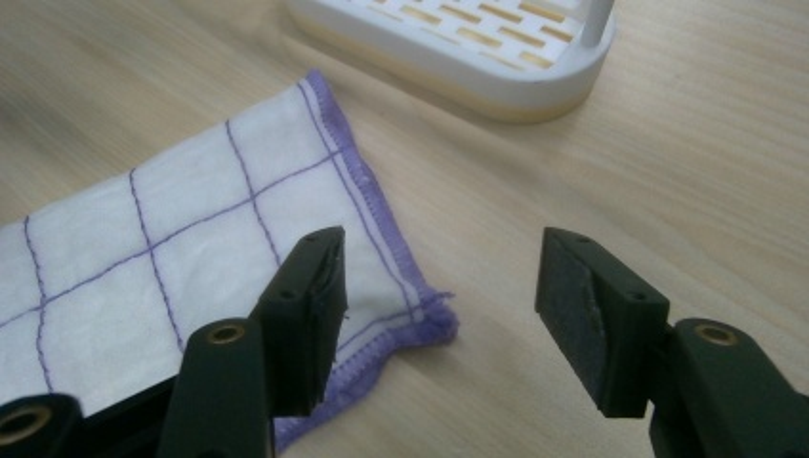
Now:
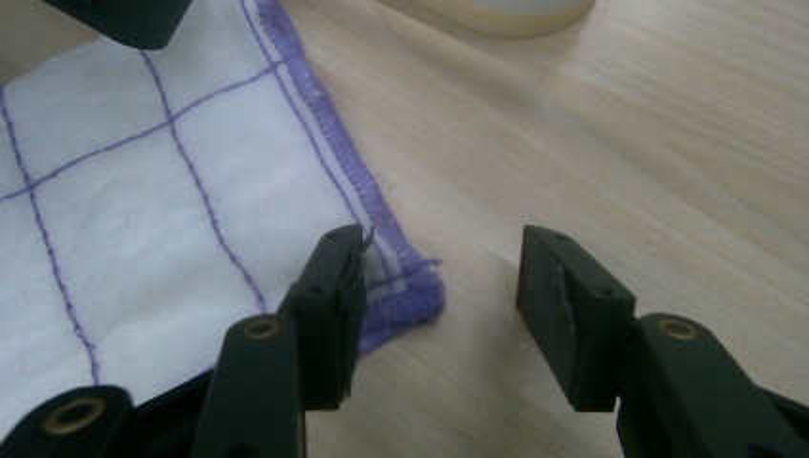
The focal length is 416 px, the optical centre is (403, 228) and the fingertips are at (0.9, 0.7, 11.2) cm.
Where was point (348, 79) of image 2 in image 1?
[388, 160]
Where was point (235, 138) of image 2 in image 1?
[302, 212]
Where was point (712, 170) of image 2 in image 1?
[690, 234]
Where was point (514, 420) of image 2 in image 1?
[522, 440]
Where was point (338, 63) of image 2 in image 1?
[381, 147]
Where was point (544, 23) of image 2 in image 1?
[547, 113]
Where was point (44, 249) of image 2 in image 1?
[161, 296]
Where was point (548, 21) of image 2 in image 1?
[550, 112]
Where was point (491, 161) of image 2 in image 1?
[504, 227]
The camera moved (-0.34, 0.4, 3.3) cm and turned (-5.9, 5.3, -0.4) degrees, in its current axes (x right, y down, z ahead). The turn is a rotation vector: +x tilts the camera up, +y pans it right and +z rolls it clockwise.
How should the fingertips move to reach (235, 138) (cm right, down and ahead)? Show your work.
Match in image 1: (302, 212)
Lens distortion: small
With the camera's turn undone = (302, 212) rotated by (5.9, -5.3, 0.4) degrees = (259, 167)
Parallax in y = 167 − 138 = 29 px
Pixels from centre = 167 − 228 = -61 px
Depth = (focal length × move down − pixels from centre × move ahead) ÷ parallax = (416 × 0.4 − (-61) × 3.3) ÷ 29 = (166.4 − (-201.3)) ÷ 29 = 367.7 ÷ 29 = 12.7 cm
Right of the camera = (x − centre x) × depth ÷ focal length = (235 − 403) × 12.7 ÷ 416 = -5.1 cm
Down from the camera = (y − centre y) × depth ÷ focal length = (138 − 228) × 12.7 ÷ 416 = -2.7 cm
From the fingertips = (right, down, depth) − fingertips = (-5.1, -2.7, 12.7) − (0.9, 0.7, 11.2) = (-6.0, -3.4, 1.5) cm
Would the fingertips close on that exact spot? no
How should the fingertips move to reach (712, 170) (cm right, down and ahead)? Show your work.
Match in image 1: (690, 234)
Lens distortion: small
With the camera's turn undone = (690, 234) rotated by (5.9, -5.3, 0.4) degrees = (637, 194)
Parallax in x = 637 − 712 = -75 px
Pixels from centre = 637 − 403 = 234 px
Depth = (focal length × move right − pixels from centre × move ahead) ÷ parallax = (416 × (-0.34) − 234 × 3.3) ÷ (-75) = (-141.44 − 772.2) ÷ (-75) = -913.64 ÷ (-75) = 12.2 cm
Right of the camera = (x − centre x) × depth ÷ focal length = (712 − 403) × 12.2 ÷ 416 = 9.1 cm
Down from the camera = (y − centre y) × depth ÷ focal length = (170 − 228) × 12.2 ÷ 416 = -1.7 cm
From the fingertips = (right, down, depth) − fingertips = (9.1, -1.7, 12.2) − (0.9, 0.7, 11.2) = (8.2, -2.4, 1.0) cm
Would the fingertips close on that exact spot? no
